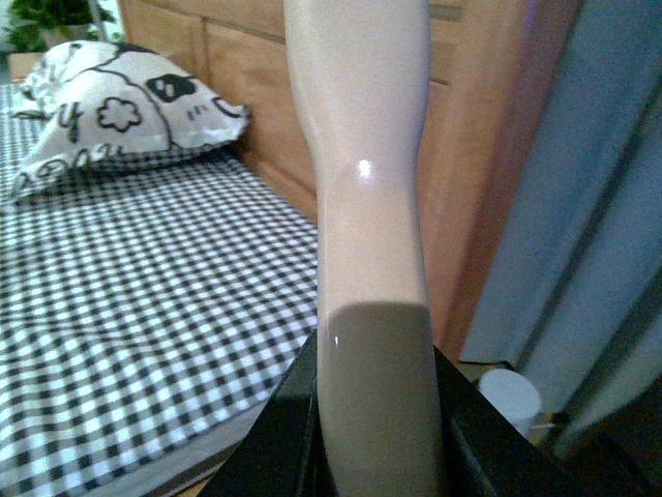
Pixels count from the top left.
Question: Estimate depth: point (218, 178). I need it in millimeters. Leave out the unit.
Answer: 853

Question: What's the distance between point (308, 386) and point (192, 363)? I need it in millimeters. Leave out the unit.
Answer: 392

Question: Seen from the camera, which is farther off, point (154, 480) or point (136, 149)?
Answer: point (136, 149)

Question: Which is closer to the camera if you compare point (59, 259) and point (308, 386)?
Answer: point (308, 386)

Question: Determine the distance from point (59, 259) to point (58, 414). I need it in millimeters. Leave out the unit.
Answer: 288

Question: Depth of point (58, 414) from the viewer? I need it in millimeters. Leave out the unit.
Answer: 377

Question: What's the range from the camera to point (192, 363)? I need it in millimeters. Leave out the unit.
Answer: 431

